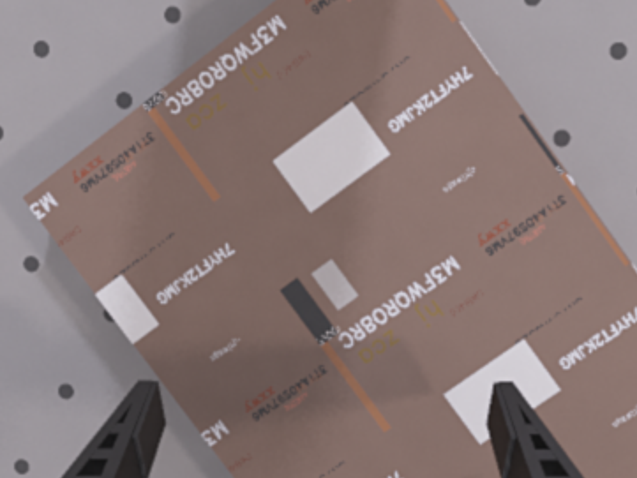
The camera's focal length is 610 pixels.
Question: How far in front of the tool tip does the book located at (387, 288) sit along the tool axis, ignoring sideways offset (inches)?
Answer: approximately 1.2 inches

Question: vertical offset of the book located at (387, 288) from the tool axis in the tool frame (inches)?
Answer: up: 0.7 inches

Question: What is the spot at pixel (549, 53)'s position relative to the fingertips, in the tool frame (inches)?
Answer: right: 2.8 inches, up: 3.1 inches, forward: 2.9 inches

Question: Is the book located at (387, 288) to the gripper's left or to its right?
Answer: right

